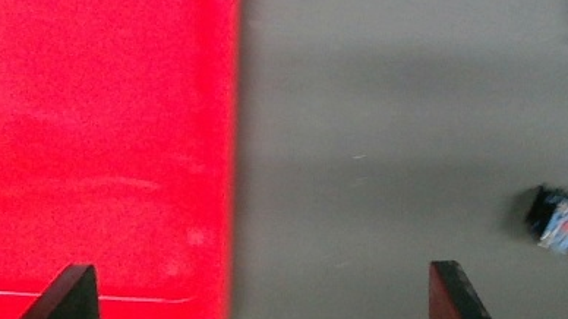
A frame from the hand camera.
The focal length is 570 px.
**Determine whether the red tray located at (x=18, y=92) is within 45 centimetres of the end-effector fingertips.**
Yes.

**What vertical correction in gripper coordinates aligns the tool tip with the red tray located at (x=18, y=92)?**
Up by 3.9 centimetres.

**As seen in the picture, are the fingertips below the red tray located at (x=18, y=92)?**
Yes.

